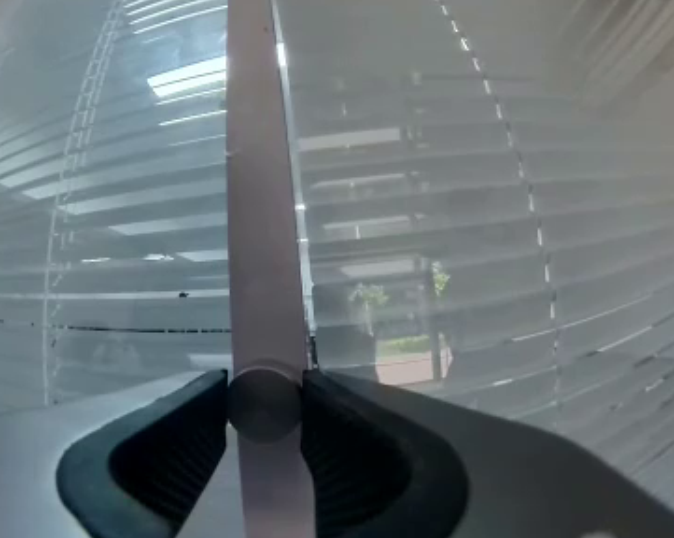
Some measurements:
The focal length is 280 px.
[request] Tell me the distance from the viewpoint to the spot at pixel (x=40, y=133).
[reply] 15.2 centimeters.
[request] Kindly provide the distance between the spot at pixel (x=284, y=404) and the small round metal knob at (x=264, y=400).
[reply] My estimate is 0.8 centimeters.
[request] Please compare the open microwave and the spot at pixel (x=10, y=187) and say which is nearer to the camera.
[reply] I can't spot any open microwave.
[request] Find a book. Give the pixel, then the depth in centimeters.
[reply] I don't see a book.
